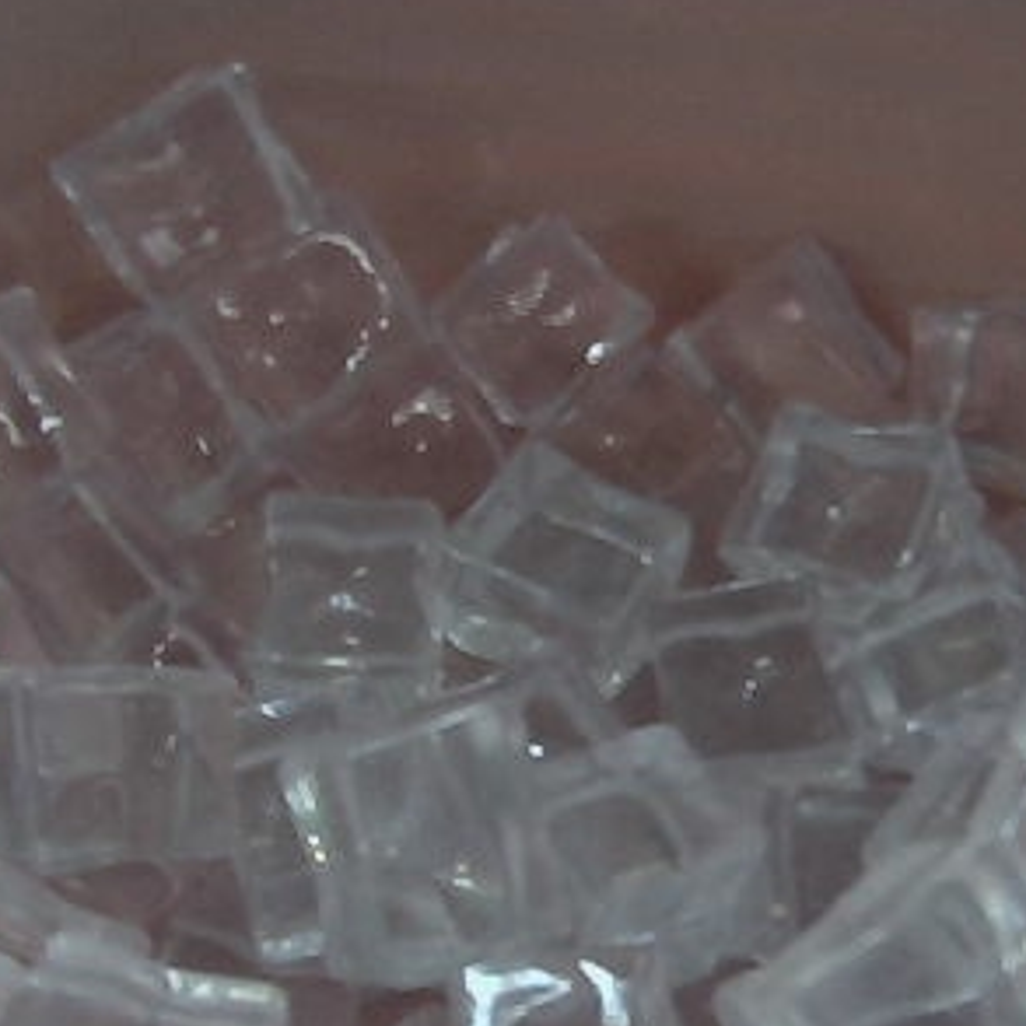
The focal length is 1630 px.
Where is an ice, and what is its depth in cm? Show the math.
Position in the image: (537, 313)
Edge pixels: (478, 379), (602, 255)
Apparent span = √((602 - 478)² + (379 - 255)²) = 175 px
Physical span ≈ 2.5 cm
Distance = focal length × physical span / apparent span = 1630 × 2.5 / 175 = 23.3 cm
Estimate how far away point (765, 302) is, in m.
0.23
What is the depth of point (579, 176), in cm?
23.4
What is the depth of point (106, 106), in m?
0.22
